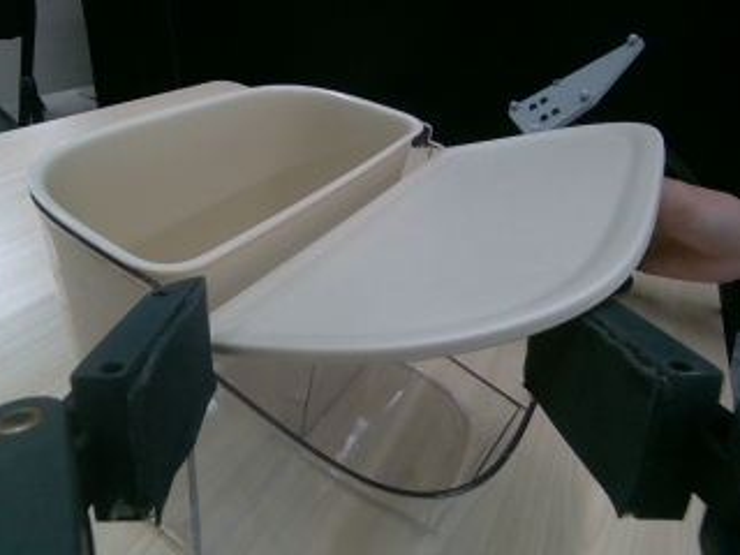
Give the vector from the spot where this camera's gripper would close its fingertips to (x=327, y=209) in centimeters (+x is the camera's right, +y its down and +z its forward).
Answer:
(-1.2, -2.9, 4.5)

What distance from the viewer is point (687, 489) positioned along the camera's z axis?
7.4cm

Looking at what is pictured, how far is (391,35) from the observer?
0.859m

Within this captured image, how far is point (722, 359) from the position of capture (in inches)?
14.60

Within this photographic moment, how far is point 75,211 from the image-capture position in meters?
0.148

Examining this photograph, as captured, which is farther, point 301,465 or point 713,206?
point 713,206

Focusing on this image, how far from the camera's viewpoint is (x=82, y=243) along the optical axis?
0.113m

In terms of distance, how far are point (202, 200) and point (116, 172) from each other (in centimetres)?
4.4

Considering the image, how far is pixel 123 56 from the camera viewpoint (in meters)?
1.201

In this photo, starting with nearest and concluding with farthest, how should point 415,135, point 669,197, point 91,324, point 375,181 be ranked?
point 91,324
point 375,181
point 415,135
point 669,197

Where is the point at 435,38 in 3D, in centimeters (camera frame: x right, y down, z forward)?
(10.5, -38.9, 82.8)

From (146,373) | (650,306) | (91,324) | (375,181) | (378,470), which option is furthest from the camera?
(650,306)

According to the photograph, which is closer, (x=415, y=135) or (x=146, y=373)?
(x=146, y=373)

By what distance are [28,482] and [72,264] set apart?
0.086 meters

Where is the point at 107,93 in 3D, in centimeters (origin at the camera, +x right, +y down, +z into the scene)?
(-71.5, -50.1, 129.9)

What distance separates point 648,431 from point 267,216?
0.198m

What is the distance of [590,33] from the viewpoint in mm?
733

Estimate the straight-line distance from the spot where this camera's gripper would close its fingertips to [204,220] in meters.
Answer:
0.121

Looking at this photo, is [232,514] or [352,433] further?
[352,433]

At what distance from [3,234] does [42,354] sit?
12.4cm

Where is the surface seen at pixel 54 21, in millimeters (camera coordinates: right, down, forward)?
(-1045, -848, 1558)

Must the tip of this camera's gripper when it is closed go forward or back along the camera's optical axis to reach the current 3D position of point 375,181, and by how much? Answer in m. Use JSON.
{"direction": "forward", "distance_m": 0.073}

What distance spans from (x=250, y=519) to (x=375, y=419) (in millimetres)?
82

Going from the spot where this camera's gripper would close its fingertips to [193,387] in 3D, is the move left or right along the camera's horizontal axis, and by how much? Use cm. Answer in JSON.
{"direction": "left", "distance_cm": 2.9}

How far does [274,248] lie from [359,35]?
0.860 m

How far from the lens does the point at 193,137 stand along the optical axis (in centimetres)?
19.2

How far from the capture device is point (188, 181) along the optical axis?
0.196 meters
